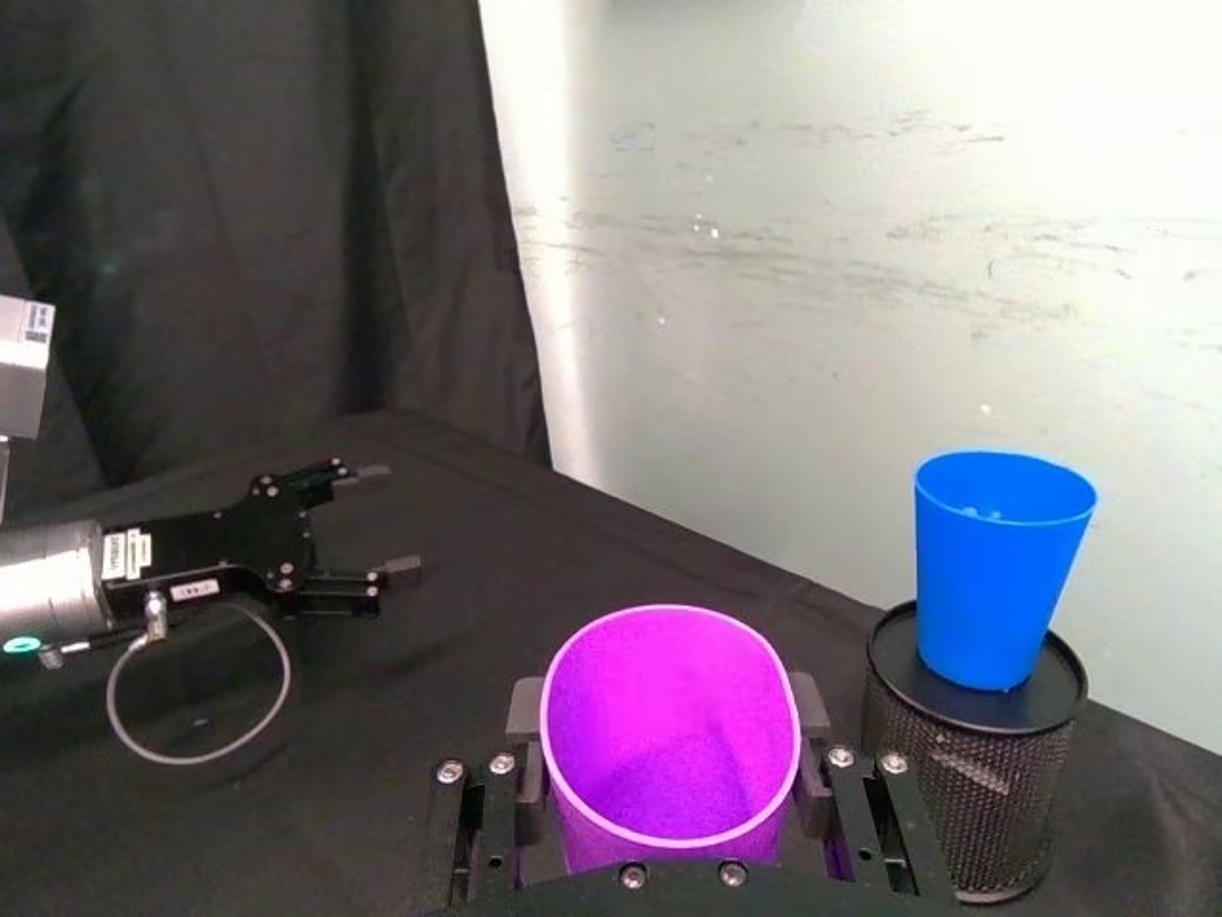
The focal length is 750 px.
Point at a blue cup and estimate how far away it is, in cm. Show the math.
Pixel: (1012, 495)
Endpoints: (937, 671), (1018, 455)
Span in pixels = sqrt((1018 - 937)^2 + (671 - 455)^2) = 231 px
Actual span ≈ 9.5 cm
Depth = focal length * actual span / span in pixels = 750 * 9.5 / 231 = 30.8 cm
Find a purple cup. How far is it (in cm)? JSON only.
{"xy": [669, 715], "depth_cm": 16.9}
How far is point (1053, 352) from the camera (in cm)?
65.3
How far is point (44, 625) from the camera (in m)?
0.352
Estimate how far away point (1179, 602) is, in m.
0.651
